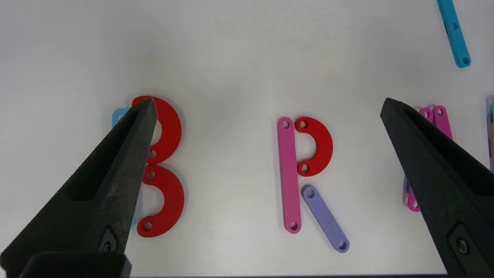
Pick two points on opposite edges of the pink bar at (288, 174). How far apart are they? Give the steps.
Real size ~ 13.1 cm
Edges: (285, 117), (293, 233)
Apparent size = sqrt((293 - 285)**2 + (233 - 117)**2) = 116 px
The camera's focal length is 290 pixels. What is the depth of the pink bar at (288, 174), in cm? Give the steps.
Depth = focal length * real size / apparent size = 290 * 13.1 / 116 = 32.8 cm
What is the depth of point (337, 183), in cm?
34.6
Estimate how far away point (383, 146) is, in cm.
36.4
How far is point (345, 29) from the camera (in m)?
0.37
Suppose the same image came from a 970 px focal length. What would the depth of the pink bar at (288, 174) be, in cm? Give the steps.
Depth = focal length * real size / apparent size = 970 * 13.1 / 116 = 109.5 cm
